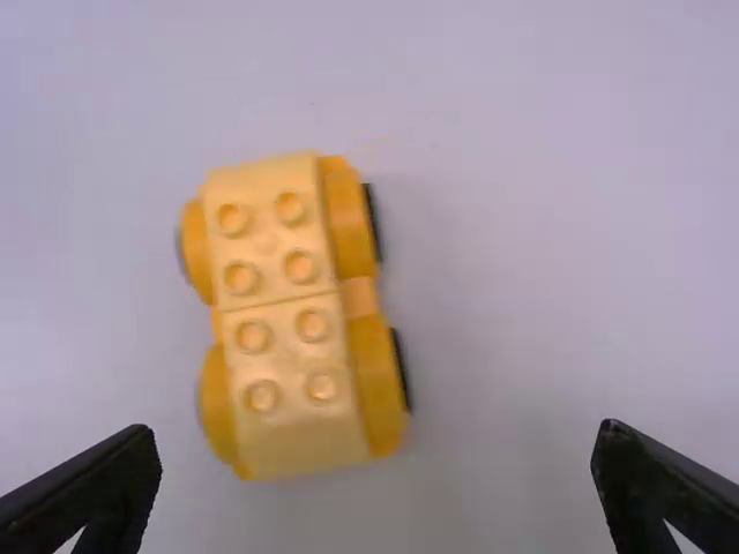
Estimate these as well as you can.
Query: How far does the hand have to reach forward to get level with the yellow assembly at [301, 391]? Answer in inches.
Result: The forward distance from the fingertips along the gripper's pointing direction to the yellow assembly is 0.8 inches.
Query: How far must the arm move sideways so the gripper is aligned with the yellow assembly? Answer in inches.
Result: Lining my fingers up with the yellow assembly takes a sideways move of 0.7 inches to the left.
